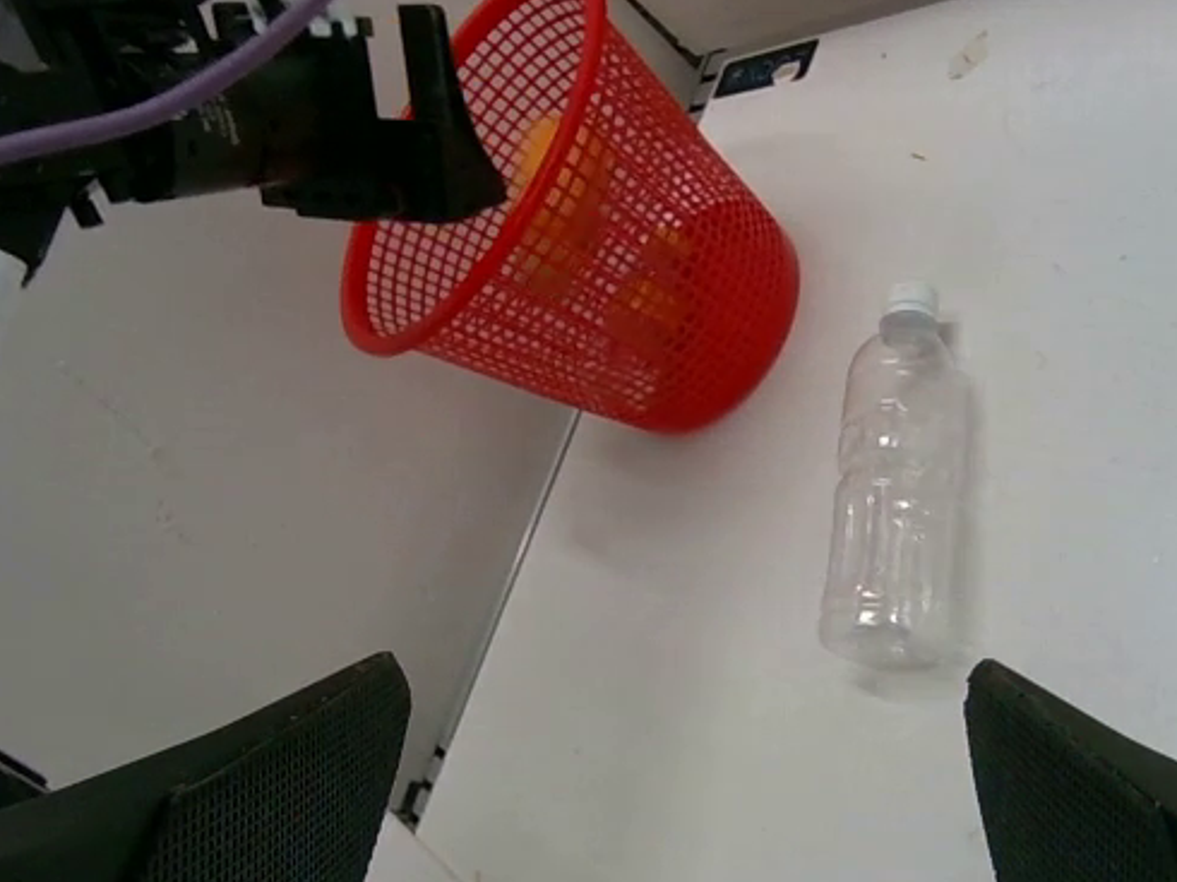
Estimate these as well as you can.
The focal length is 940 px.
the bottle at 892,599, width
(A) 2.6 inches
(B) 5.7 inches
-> A
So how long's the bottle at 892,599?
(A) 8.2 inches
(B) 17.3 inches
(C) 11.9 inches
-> A
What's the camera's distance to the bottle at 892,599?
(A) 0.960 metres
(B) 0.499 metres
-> B
